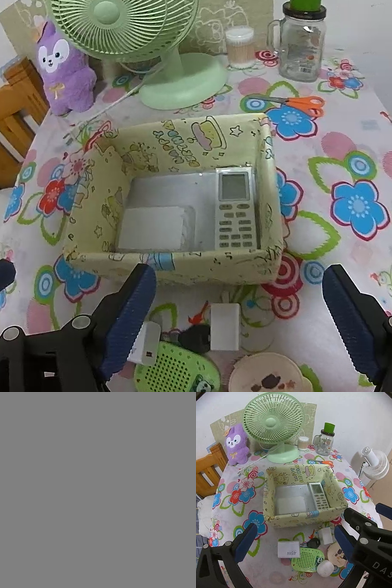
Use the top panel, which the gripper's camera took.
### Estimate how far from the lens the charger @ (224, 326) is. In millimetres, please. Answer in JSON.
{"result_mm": 221}

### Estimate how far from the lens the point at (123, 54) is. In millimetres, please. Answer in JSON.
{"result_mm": 336}

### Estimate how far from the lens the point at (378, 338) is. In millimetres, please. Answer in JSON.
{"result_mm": 56}

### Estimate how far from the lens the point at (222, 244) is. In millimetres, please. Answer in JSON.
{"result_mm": 269}

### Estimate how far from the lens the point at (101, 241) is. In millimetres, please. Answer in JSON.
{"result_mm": 279}

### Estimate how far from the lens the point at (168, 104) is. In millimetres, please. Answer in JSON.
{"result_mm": 448}

